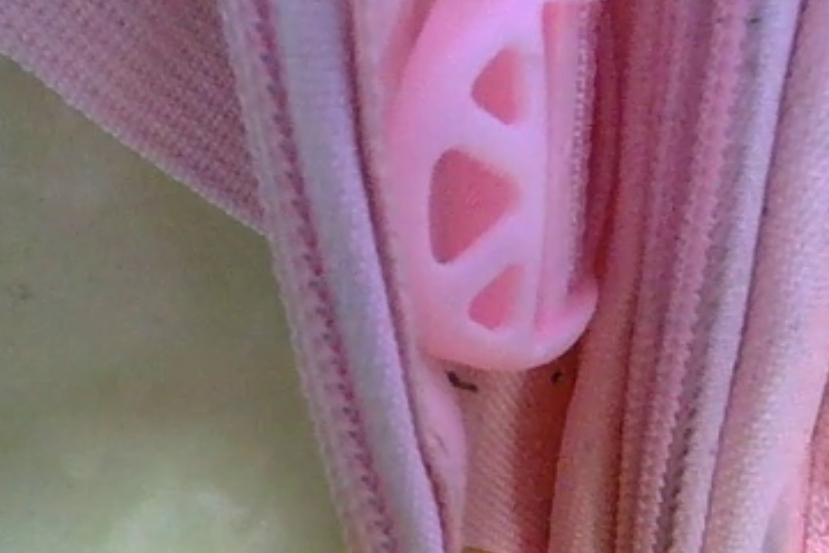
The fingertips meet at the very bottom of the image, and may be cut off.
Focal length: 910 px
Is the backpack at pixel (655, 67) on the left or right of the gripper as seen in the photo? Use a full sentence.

Compared with the jaws, the backpack at pixel (655, 67) is off to the right.

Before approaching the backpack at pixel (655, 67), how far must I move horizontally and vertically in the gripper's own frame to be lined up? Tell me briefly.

It's 2.0 cm to the right and 4.9 cm up.

